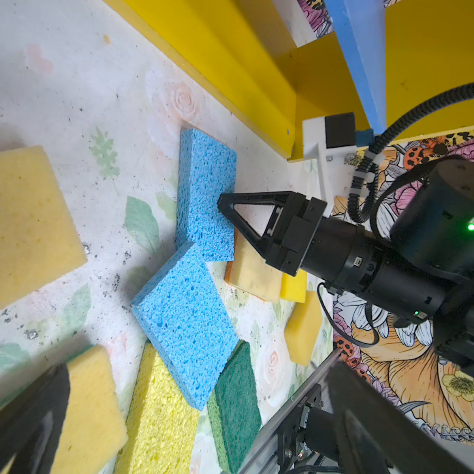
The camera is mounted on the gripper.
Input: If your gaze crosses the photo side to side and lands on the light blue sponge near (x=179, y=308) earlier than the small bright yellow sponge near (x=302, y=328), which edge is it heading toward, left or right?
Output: right
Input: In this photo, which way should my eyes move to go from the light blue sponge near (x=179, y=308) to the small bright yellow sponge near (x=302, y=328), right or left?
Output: right
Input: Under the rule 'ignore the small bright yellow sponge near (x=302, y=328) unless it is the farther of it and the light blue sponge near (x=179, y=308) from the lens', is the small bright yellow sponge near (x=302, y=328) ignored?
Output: no
